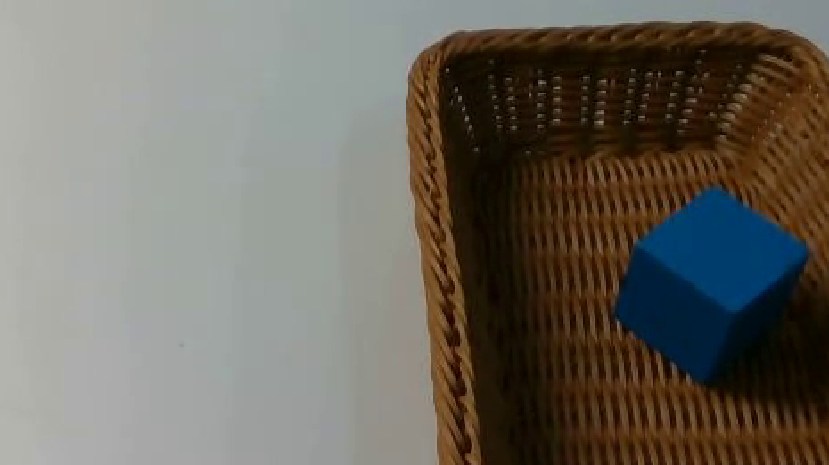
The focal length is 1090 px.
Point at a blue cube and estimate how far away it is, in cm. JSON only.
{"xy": [715, 271], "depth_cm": 43.4}
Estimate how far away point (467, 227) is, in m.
0.518
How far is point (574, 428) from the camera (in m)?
0.452
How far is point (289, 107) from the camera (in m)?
0.602
